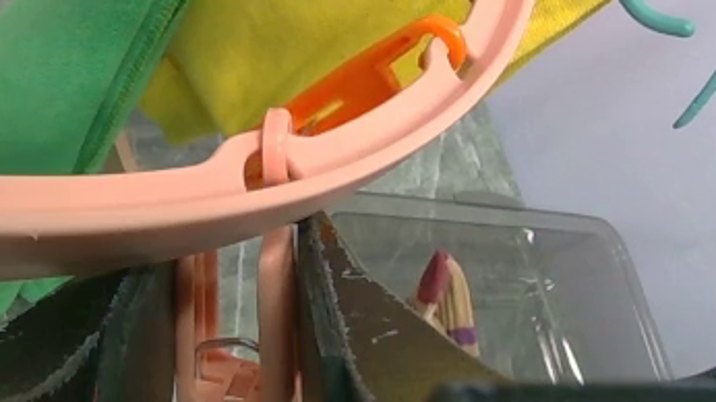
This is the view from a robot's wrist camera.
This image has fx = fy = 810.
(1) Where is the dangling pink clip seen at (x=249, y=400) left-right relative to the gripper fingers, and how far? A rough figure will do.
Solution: Right: 2 mm
